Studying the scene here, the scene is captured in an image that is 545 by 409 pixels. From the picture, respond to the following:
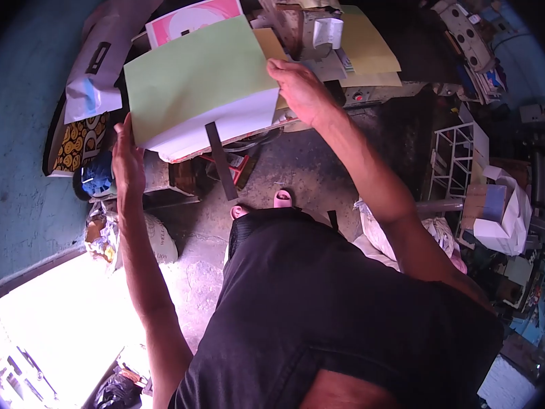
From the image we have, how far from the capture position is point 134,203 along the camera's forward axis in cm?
29.6

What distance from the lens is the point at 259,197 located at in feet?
4.895

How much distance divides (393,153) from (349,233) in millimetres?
863

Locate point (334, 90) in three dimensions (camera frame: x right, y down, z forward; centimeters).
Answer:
(19.4, -36.1, 56.9)

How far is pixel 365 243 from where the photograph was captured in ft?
4.703

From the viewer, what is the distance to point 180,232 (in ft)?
4.899

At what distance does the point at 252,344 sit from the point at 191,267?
1.525 meters

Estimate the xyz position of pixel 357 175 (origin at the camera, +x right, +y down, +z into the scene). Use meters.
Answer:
(0.137, -0.048, 0.318)

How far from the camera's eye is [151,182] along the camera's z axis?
2.450 feet

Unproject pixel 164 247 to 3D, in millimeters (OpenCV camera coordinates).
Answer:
(-746, 293, 1286)

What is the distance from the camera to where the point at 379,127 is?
5.346ft

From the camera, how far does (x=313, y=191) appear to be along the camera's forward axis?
1528 mm

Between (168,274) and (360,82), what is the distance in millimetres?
1816

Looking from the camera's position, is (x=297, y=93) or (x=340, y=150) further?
(x=340, y=150)

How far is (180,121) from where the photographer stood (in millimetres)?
323

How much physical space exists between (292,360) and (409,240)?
0.250 metres

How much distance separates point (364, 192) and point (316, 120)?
5.71 inches

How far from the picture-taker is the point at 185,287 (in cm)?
152.9

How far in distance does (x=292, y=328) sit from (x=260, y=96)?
0.353 m
